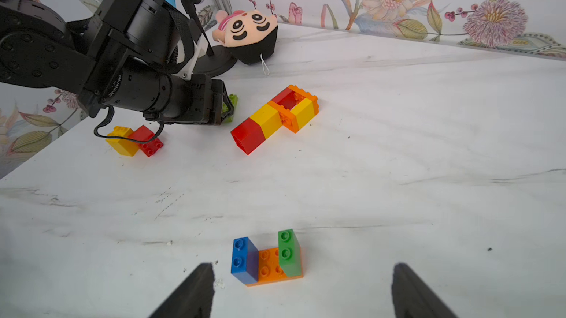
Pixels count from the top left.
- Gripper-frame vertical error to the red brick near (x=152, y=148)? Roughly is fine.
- down 11 cm
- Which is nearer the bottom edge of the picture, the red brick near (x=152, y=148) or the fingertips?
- the fingertips
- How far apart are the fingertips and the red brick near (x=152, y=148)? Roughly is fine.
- 43 cm
